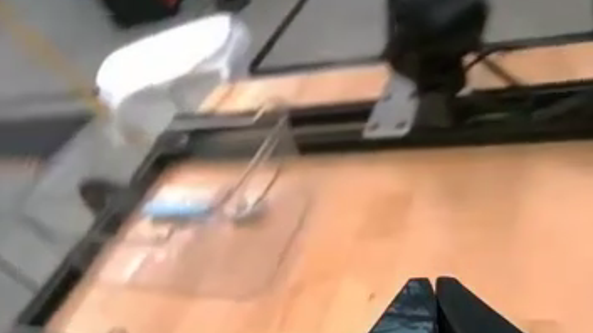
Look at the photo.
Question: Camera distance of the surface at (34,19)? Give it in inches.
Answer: ~191.9 in

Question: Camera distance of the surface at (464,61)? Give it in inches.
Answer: ~20.4 in

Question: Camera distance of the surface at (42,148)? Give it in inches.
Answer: ~122.2 in

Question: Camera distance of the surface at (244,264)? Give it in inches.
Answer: ~20.6 in

